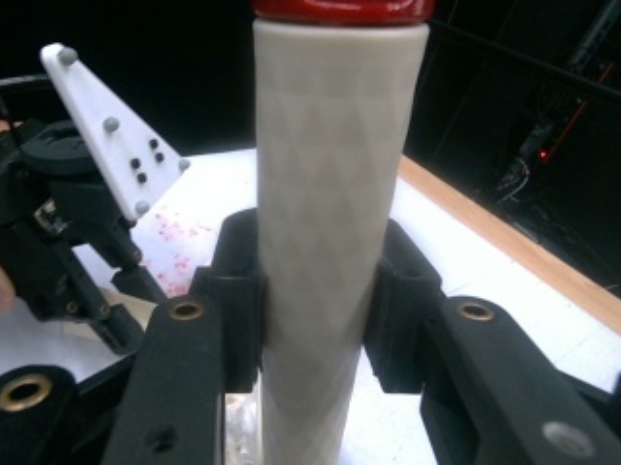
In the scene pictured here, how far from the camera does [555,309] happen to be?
15.83 inches

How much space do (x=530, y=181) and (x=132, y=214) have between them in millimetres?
1989

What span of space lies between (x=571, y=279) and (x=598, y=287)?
0.096ft

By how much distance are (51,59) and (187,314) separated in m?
0.12

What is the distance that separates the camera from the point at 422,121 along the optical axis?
4.662ft

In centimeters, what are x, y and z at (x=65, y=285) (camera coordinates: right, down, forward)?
(-11.7, 2.6, 19.1)

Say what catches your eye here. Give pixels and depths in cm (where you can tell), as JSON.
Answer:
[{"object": "red cap", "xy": [342, 8]}, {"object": "white textured cylinder", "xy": [332, 175], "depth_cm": 6.6}]

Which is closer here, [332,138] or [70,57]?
[332,138]

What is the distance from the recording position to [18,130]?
0.18m

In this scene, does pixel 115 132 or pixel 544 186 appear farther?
pixel 544 186

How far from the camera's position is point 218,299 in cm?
7.6

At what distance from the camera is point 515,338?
0.220 feet

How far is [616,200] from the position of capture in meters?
1.62

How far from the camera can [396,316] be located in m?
0.08

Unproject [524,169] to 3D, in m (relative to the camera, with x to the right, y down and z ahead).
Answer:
(0.882, -0.261, 1.826)

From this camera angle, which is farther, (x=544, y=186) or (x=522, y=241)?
(x=544, y=186)

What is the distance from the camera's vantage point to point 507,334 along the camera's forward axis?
0.07m

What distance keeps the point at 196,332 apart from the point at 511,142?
188.1 cm
